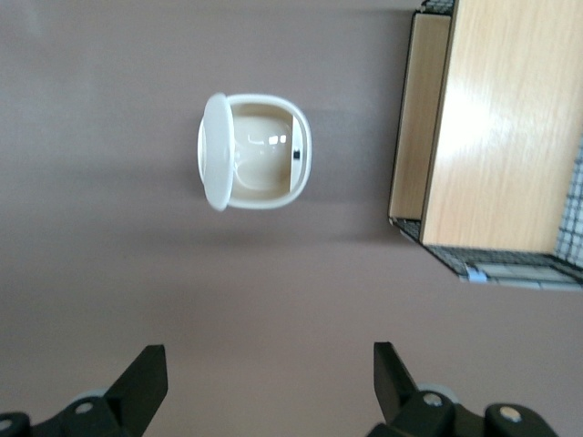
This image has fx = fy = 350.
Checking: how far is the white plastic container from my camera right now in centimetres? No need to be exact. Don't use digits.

Fifty-three centimetres.

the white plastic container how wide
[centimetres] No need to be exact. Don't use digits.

Thirteen centimetres.

